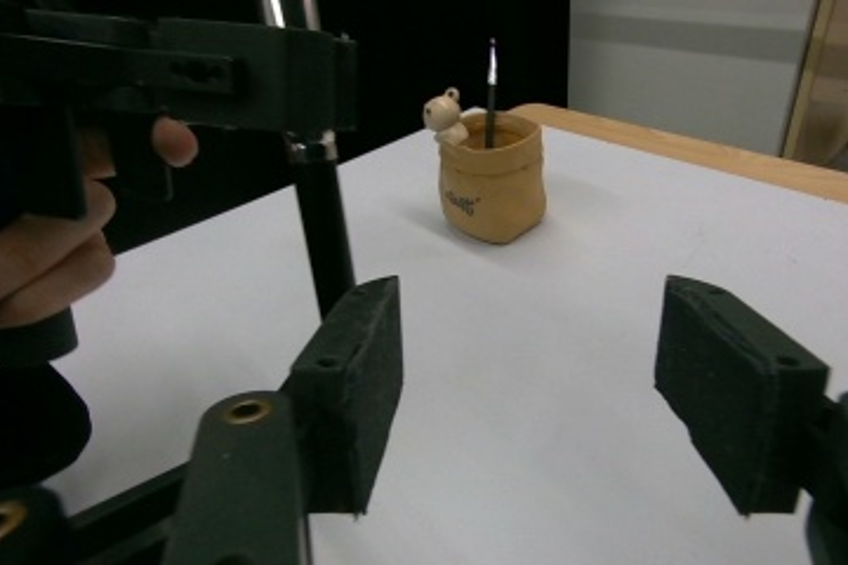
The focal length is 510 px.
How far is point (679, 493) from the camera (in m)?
0.219
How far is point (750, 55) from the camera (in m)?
1.311
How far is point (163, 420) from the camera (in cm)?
28.5
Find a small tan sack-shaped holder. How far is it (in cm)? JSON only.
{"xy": [491, 177], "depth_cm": 35.5}
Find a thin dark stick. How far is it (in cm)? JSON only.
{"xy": [491, 90], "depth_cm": 39.3}
